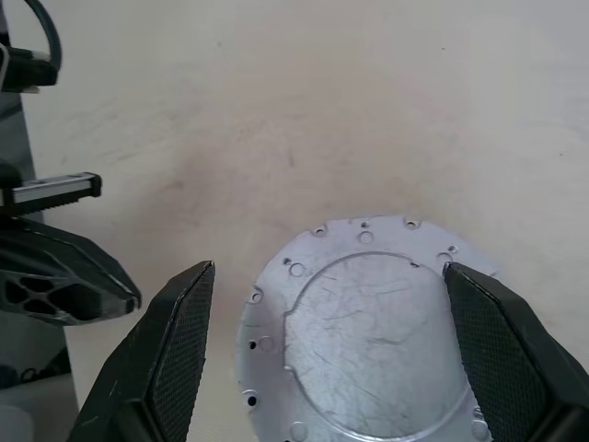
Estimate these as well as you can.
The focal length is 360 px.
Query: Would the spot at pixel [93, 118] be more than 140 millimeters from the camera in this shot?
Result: yes
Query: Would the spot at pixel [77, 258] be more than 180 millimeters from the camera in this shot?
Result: no
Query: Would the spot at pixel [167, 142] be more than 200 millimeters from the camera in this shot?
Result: yes
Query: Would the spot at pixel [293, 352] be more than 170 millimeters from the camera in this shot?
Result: no
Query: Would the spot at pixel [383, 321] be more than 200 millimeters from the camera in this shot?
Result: no
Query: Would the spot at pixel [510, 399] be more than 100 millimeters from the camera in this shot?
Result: no
